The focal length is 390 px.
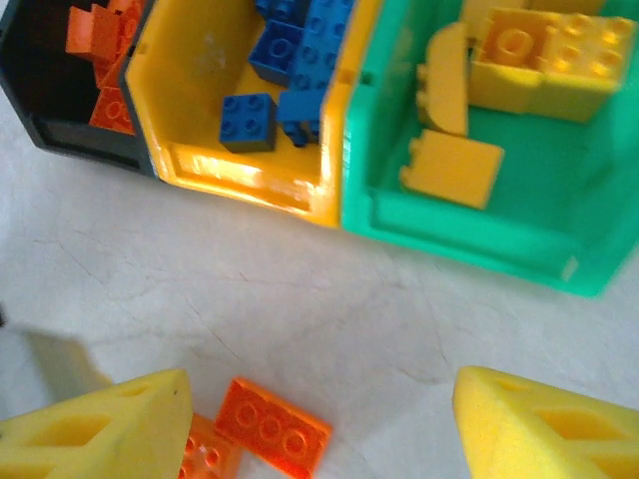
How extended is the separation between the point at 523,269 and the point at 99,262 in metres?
0.28

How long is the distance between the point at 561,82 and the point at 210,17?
19.2cm

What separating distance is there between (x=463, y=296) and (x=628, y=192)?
0.302 ft

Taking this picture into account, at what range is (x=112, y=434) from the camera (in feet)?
0.21

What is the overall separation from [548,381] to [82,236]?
0.32m

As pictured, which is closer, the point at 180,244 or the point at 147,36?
the point at 147,36

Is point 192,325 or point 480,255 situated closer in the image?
point 480,255

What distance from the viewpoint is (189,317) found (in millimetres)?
258

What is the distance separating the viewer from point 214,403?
0.24 m

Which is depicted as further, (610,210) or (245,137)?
(245,137)

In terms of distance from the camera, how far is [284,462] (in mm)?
210

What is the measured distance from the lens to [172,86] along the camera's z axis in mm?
215

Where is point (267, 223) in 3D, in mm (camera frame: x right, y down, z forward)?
(-31, -12, 255)

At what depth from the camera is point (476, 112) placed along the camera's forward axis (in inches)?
8.82

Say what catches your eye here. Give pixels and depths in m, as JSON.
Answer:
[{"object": "black container", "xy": [81, 135], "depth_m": 0.262}, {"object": "green container", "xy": [449, 225], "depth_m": 0.180}, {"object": "yellow container", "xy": [240, 170], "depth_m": 0.213}]

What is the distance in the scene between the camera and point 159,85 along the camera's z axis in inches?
8.17

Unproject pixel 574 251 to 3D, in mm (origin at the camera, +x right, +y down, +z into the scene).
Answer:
(109, 5, 162)

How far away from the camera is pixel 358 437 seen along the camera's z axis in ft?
0.70
